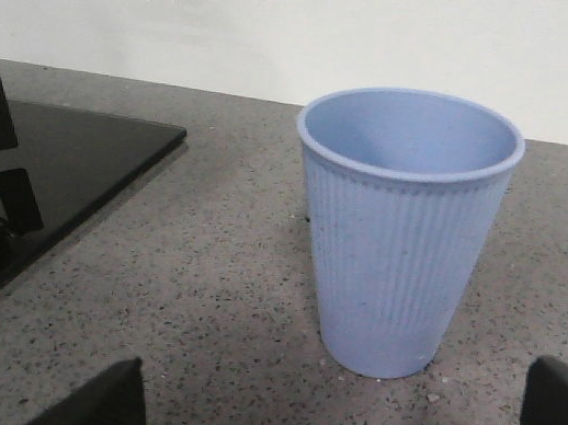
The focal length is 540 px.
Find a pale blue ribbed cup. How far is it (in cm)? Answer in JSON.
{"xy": [432, 150], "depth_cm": 22.4}
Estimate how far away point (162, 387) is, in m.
0.227
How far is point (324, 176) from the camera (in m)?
0.180
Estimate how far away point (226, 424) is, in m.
0.214
